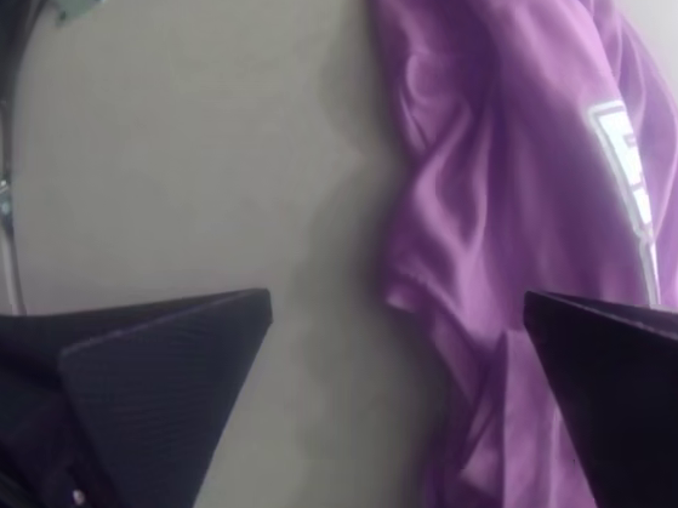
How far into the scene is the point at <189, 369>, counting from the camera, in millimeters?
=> About 76 millimetres.
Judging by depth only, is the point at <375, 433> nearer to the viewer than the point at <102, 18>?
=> Yep.
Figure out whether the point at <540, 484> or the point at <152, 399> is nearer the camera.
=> The point at <152, 399>.
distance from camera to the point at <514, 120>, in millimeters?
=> About 168 millimetres.
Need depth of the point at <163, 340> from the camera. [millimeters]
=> About 67 millimetres.
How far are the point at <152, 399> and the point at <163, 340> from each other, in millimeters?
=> About 11 millimetres.
